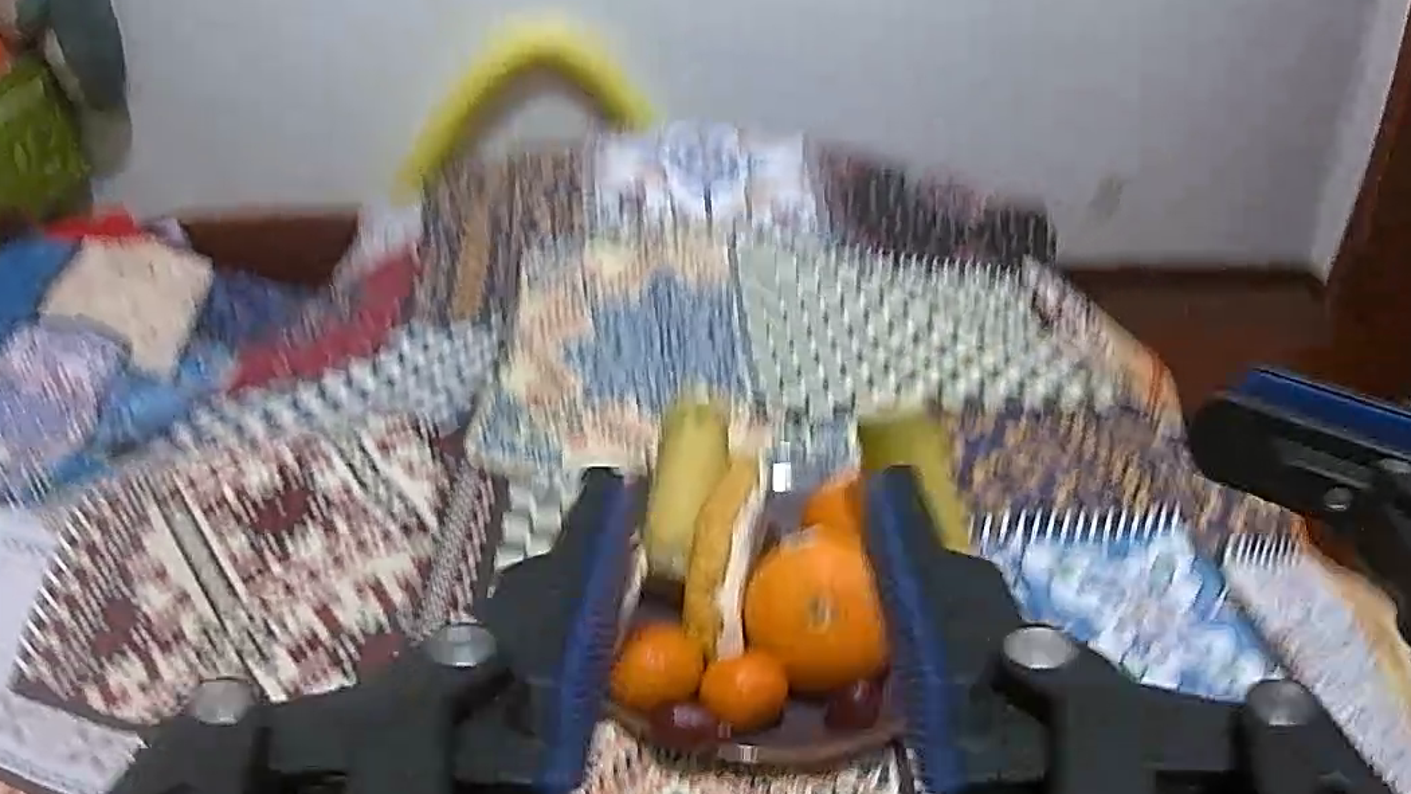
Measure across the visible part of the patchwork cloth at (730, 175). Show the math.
Real size ≈ 19.4 cm
Endpoints: (594, 174), (811, 177)
Size in pixels = √((811 − 594)² + (177 − 174)²) = 217 px
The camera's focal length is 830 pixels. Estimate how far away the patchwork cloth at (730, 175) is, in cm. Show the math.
Distance = focal length × real size / size in pixels = 830 × 19.4 / 217 = 74.2 cm
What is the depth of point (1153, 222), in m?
1.89
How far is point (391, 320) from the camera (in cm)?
57.9
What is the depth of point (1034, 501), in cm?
42.2
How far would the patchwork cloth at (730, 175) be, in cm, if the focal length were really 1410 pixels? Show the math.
Distance = focal length × real size / size in pixels = 1410 × 19.4 / 217 = 126.1 cm
